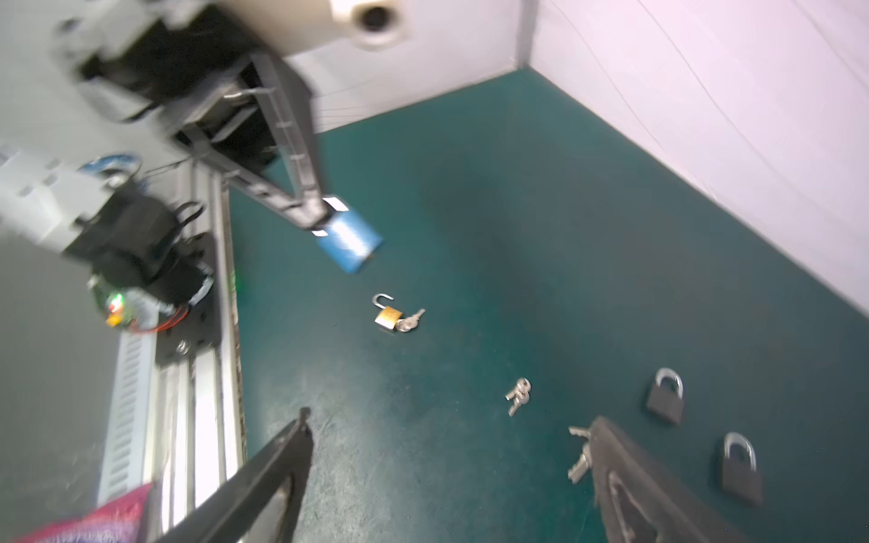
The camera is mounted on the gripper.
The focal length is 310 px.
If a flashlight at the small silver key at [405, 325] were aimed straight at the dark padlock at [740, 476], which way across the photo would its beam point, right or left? Right.
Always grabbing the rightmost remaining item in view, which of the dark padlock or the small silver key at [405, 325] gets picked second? The small silver key.
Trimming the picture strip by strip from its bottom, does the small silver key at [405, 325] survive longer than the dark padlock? Yes.
